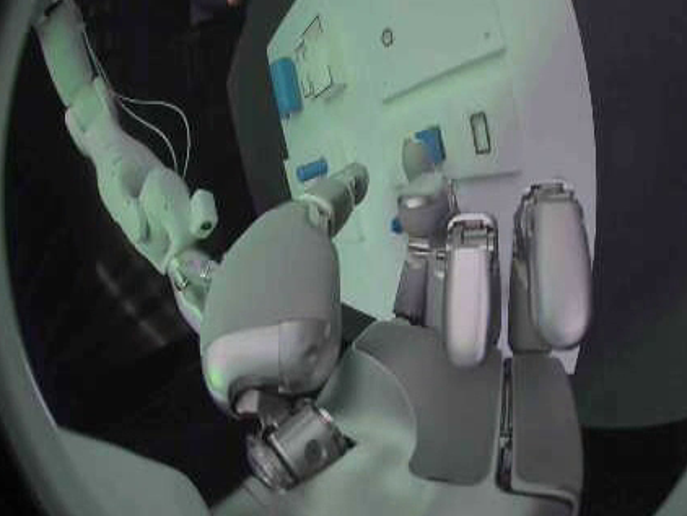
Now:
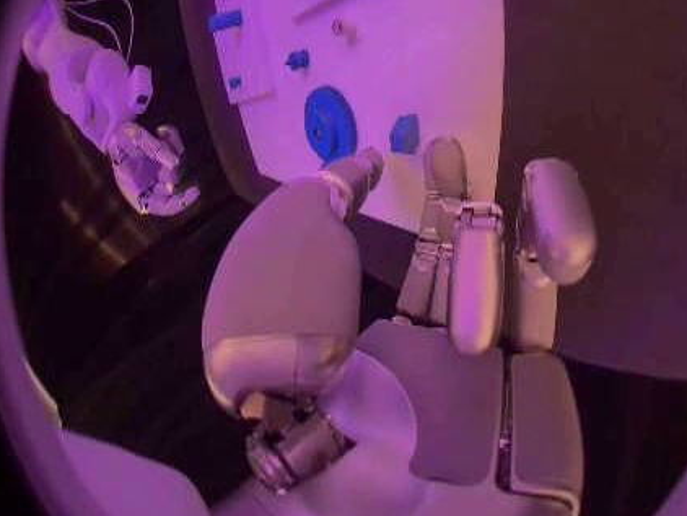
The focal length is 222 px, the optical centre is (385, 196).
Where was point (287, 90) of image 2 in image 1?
[379, 244]
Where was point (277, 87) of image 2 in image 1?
[368, 239]
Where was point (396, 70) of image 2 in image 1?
[504, 250]
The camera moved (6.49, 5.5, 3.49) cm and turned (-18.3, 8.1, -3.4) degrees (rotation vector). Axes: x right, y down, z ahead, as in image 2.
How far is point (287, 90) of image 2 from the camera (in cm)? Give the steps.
In image 1: (379, 244)
Lens distortion: too large to triangulate
Depth by eye ~ 21.8 cm
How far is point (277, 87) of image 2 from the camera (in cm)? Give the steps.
In image 1: (368, 239)
Lens distortion: too large to triangulate
Depth by eye ~ 22.5 cm
